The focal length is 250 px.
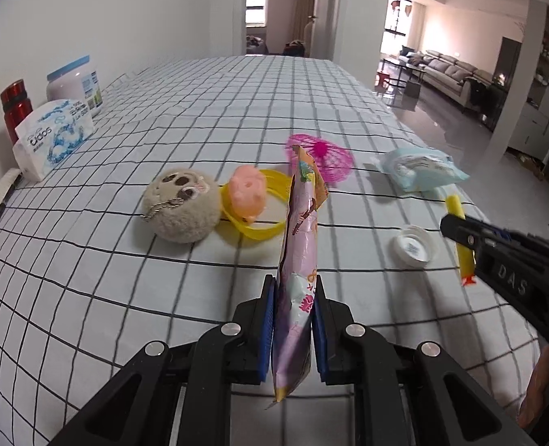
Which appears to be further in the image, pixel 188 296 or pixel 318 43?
pixel 318 43

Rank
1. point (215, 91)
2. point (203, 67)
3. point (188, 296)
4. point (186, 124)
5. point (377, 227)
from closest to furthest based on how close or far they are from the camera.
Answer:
point (188, 296)
point (377, 227)
point (186, 124)
point (215, 91)
point (203, 67)

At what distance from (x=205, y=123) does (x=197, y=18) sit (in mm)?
1628

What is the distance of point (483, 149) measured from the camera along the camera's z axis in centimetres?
209.7

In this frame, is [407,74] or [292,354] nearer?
[292,354]

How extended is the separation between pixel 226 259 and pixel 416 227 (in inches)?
6.79

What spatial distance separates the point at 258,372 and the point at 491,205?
85.25 inches

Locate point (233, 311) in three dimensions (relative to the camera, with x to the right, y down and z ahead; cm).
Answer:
(-2.8, 6.0, 16.0)

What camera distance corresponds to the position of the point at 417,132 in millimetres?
2160

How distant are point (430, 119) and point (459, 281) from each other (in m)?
3.282

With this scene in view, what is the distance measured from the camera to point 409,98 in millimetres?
3042

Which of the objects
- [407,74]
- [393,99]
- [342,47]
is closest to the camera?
[342,47]

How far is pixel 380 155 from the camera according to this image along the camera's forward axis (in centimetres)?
30.5

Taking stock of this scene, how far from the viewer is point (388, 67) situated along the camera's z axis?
4.056 metres

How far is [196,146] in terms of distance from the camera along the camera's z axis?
31.1cm

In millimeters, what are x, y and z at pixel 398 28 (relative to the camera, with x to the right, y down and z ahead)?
(3104, -5074, 4334)

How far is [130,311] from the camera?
0.503 feet

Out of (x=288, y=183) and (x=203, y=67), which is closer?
(x=288, y=183)

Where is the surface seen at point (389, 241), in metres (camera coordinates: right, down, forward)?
(0.102, 0.017, 0.203)

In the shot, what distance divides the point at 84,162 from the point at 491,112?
4673 mm

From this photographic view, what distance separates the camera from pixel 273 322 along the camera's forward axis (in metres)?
0.095

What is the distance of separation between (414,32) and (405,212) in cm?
731.0

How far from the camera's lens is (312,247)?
10.9 cm
